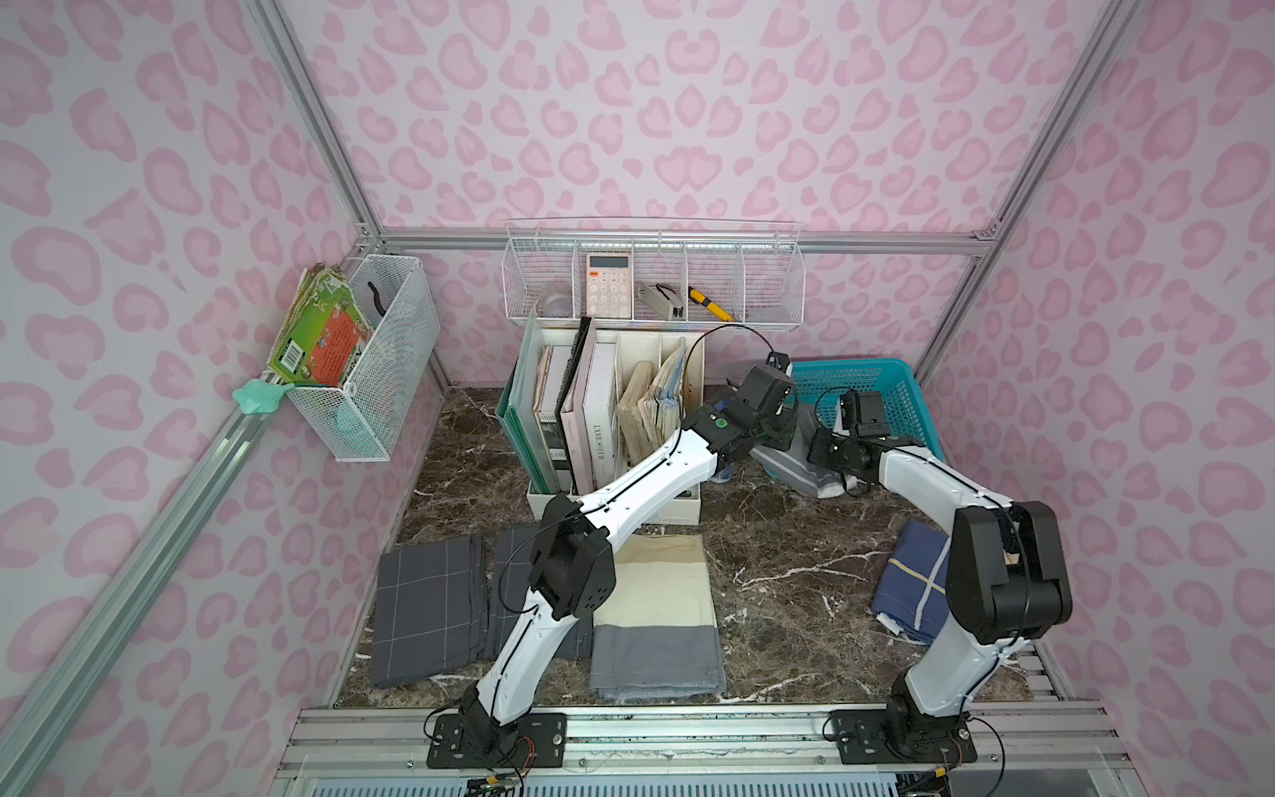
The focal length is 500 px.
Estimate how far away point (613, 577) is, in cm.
57.2
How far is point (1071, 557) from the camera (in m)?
0.83
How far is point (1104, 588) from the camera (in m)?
0.78
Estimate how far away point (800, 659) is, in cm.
82.4
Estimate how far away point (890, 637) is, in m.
0.84
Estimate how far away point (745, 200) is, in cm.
93.5
